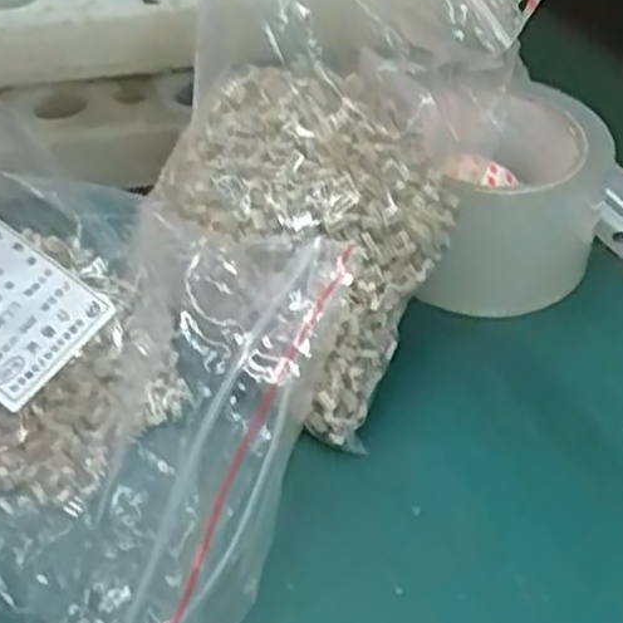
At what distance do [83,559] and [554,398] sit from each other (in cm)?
18.2

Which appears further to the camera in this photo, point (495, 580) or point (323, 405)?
point (323, 405)

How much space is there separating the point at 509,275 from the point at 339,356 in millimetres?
94

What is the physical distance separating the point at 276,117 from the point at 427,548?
17.2 cm

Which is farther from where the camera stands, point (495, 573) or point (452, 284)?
point (452, 284)

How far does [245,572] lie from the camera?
0.961 feet

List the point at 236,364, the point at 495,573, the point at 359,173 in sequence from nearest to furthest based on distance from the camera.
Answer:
the point at 236,364 < the point at 495,573 < the point at 359,173

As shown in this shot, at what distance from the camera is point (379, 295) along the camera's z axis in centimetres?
32.3

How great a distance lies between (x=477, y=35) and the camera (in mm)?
259

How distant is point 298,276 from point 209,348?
0.040m

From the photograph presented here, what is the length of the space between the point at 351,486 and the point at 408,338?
0.067 metres

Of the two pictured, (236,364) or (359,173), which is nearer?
(236,364)

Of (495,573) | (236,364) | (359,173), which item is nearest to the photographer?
(236,364)

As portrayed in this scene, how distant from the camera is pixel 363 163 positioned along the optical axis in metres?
0.335

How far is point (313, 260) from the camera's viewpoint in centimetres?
30.1

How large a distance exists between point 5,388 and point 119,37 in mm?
172

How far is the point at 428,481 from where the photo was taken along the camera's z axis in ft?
1.062

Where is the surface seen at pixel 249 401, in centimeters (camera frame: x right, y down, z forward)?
(-1.9, 2.7, 27.1)

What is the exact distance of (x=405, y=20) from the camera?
291 millimetres

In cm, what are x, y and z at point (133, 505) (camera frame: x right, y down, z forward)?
(-6.2, 6.8, 32.3)

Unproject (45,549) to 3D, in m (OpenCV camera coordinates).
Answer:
(-0.089, 0.080, 0.310)

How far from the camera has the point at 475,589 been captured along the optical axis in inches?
11.61

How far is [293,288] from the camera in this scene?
29.1 centimetres
